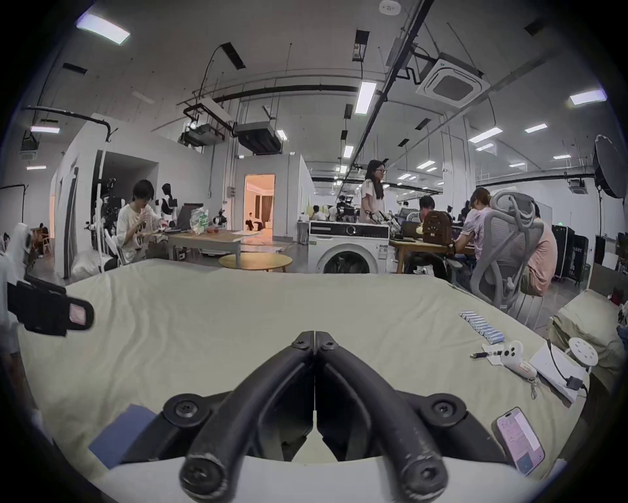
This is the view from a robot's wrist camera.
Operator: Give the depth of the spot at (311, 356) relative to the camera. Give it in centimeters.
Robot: ~8.4cm
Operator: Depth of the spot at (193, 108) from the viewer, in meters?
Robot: ~3.006m
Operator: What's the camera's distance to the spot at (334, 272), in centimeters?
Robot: ~138.7cm
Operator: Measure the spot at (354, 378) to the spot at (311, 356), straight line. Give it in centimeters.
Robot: ~2.7cm
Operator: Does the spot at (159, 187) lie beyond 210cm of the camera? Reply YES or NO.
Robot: YES
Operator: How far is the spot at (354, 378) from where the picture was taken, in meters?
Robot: ~0.064m
